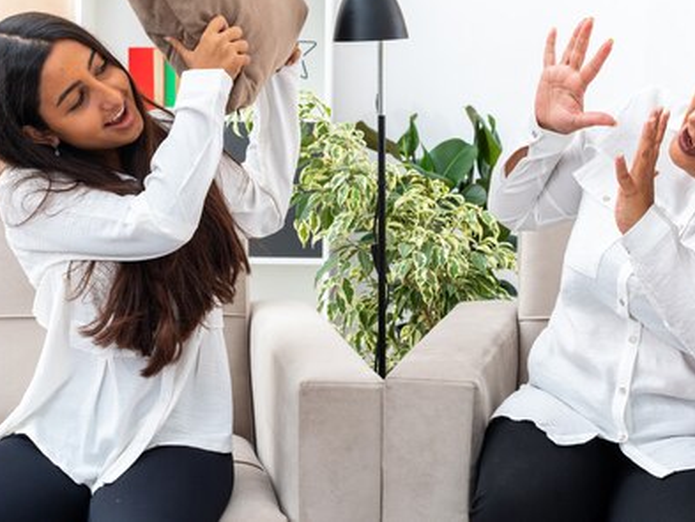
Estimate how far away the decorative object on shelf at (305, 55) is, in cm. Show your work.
Edge pixels: (308, 39), (303, 79)
True size: about 12.3 cm
Apparent size = sqrt((308 - 303)^2 + (79 - 39)^2) = 40 px
Focal length: about 1430 px
Depth = focal length * true size / apparent size = 1430 * 12.3 / 40 = 439.7 cm
